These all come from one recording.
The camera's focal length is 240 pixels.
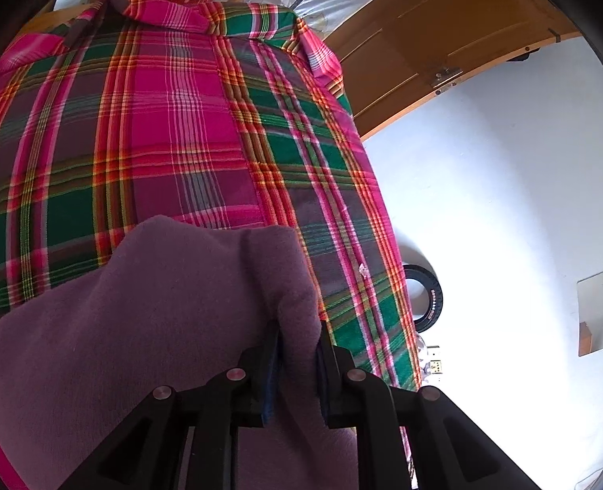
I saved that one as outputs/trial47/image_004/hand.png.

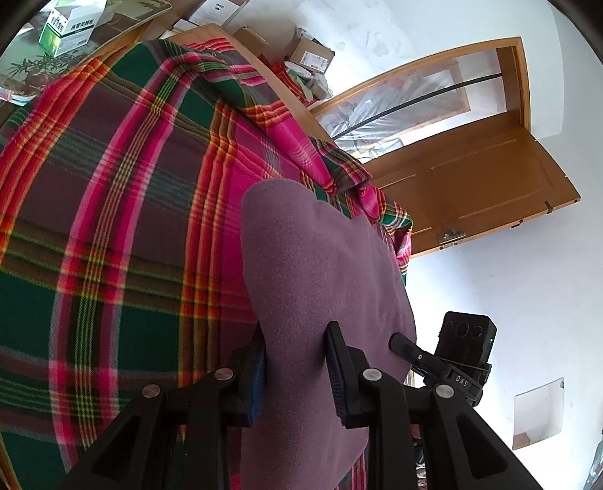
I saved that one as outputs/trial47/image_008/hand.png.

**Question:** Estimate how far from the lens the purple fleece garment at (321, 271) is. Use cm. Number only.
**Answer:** 13.1

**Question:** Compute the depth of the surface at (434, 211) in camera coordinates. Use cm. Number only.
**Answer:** 131.3

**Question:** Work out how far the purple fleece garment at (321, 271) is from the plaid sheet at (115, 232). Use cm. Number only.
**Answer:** 11.0

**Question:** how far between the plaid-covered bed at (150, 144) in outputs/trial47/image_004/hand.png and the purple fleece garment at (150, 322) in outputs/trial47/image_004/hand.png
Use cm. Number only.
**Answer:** 13.2

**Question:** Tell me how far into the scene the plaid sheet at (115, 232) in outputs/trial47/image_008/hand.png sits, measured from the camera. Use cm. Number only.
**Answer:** 9.3

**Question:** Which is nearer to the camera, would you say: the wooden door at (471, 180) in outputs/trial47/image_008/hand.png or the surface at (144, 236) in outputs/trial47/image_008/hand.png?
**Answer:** surface at (144, 236) in outputs/trial47/image_008/hand.png

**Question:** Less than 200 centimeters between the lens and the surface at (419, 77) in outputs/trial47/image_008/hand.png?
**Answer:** yes

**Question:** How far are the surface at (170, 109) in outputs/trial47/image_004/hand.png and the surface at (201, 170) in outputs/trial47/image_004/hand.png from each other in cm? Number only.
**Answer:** 7.2

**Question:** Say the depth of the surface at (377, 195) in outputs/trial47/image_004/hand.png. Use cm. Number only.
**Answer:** 32.5

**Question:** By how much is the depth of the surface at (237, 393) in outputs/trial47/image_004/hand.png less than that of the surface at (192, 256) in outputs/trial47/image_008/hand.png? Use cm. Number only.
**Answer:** 6.0

